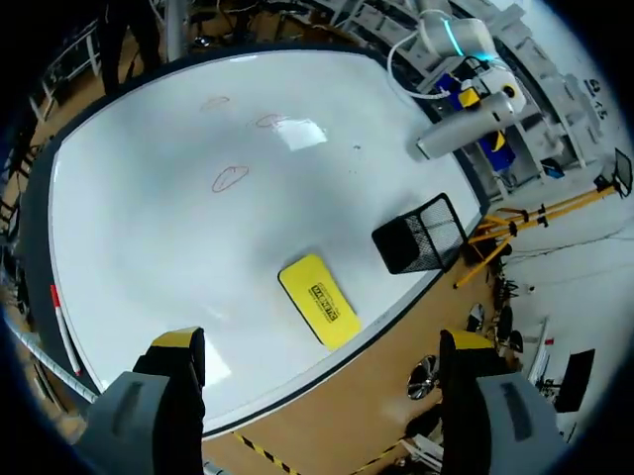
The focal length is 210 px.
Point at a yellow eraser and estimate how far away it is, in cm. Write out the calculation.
Location: (307, 281)
Edge pixels: (301, 314), (339, 290)
Size in the image = √((339 − 301)² + (314 − 290)²) = 45 px
True size ≈ 5.0 cm
Distance from the camera = focal length × true size / size in the image = 210 × 5.0 / 45 = 23.3 cm
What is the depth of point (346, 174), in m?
0.301
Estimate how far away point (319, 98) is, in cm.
32.3
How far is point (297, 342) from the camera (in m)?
0.227
